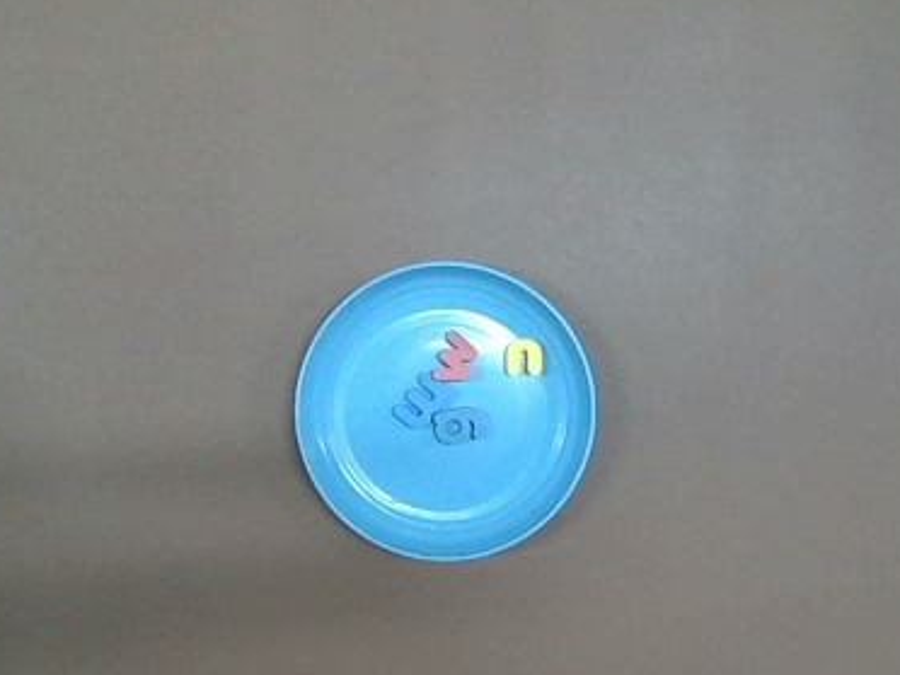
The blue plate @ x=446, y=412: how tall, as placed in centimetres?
1.7 centimetres.
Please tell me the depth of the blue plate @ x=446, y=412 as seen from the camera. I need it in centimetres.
63.4 centimetres.
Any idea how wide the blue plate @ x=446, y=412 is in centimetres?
19.6 centimetres.
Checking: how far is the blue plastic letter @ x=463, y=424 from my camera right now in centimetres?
63.5 centimetres.
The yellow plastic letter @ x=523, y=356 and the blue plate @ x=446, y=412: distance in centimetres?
6.4 centimetres.
